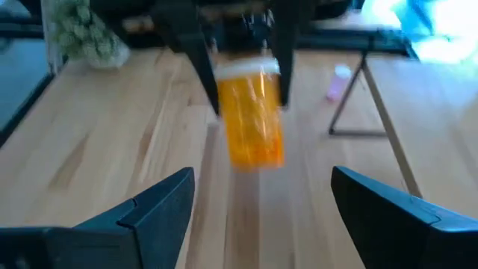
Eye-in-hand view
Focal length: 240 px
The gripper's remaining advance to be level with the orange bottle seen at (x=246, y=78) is 6.3cm.
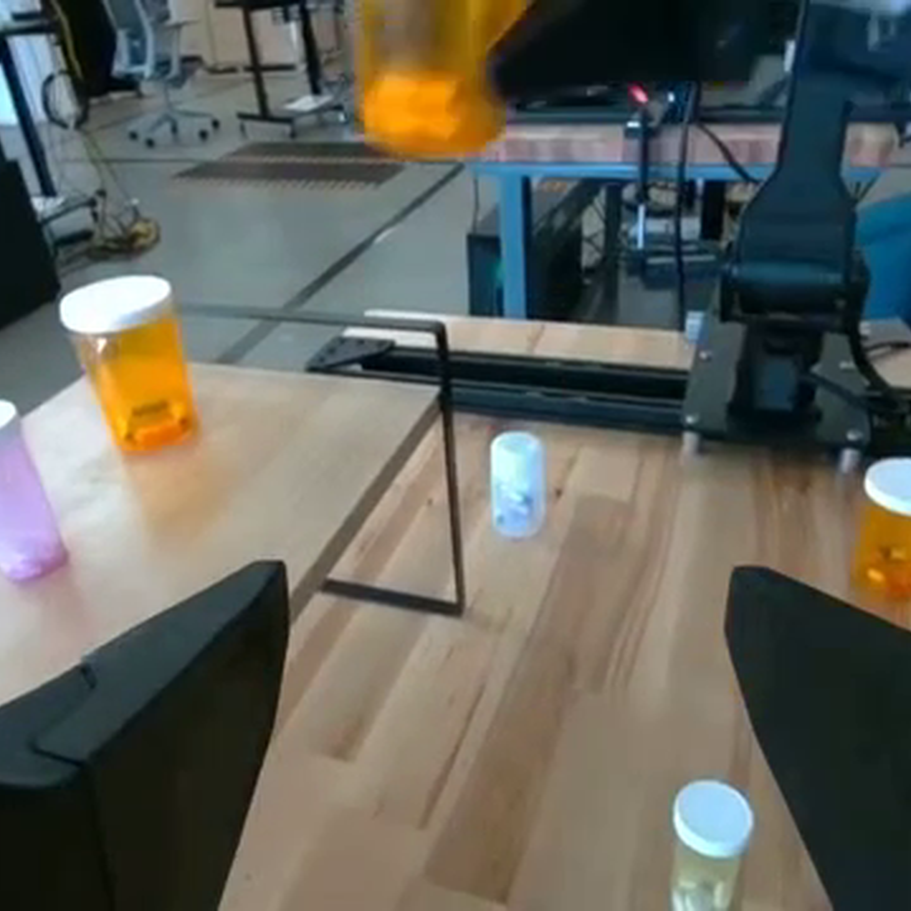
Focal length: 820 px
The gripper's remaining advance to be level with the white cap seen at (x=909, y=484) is 31.0cm.
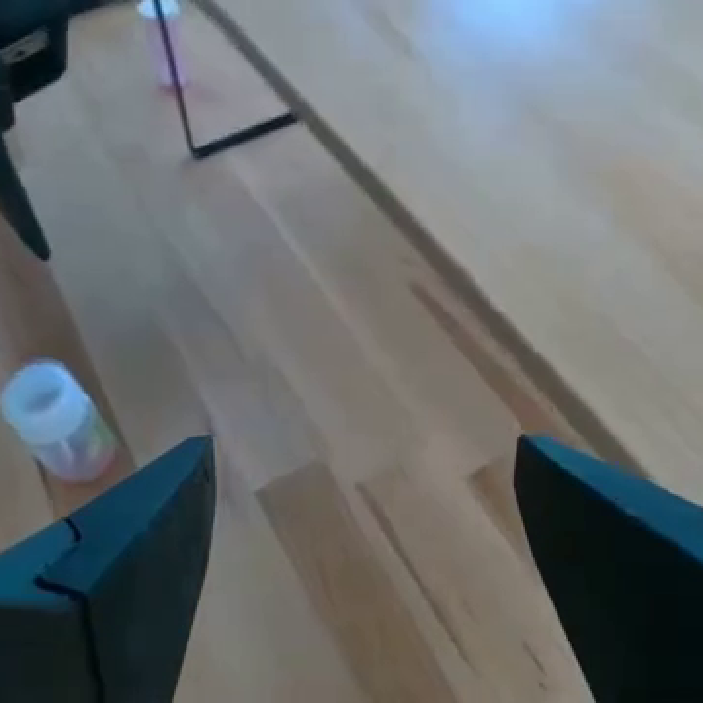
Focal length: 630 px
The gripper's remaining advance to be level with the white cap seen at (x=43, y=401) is 14.5cm.
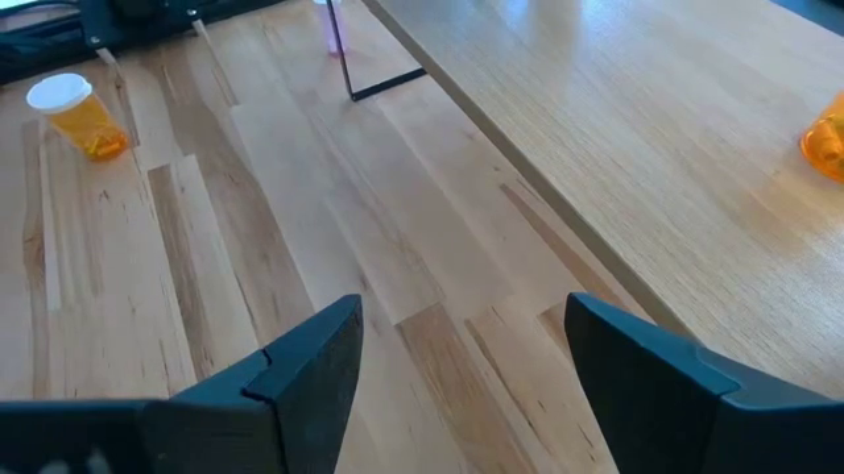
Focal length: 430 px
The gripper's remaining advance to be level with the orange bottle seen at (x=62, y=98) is 27.5cm.
